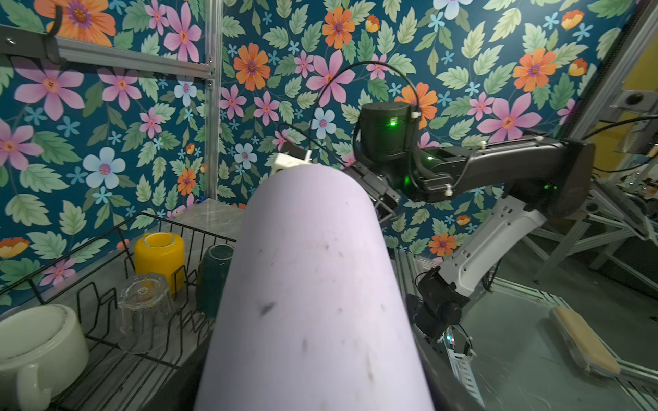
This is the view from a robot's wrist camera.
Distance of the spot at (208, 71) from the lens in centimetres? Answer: 69.7 centimetres.
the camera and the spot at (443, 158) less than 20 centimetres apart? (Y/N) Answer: N.
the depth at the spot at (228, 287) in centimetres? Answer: 7.9 centimetres.
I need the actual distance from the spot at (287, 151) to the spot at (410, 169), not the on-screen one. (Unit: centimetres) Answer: 16.4 centimetres.
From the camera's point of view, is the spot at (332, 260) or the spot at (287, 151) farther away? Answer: The spot at (287, 151).
